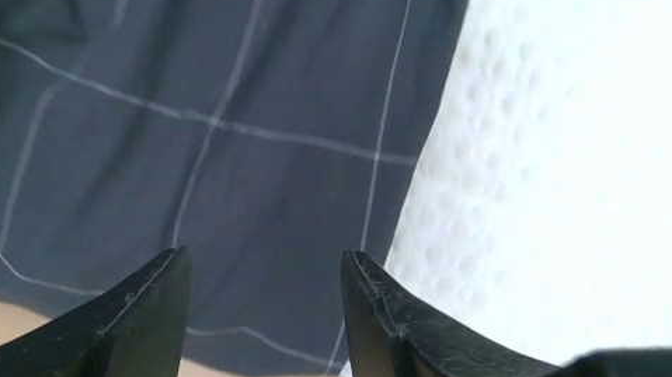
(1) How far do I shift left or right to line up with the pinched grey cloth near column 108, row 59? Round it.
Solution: Left: 7 centimeters
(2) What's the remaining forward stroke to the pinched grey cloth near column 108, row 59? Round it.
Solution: 11 centimeters
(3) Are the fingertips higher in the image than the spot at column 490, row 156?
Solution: No
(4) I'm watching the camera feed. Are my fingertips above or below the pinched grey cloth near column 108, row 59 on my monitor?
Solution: Below
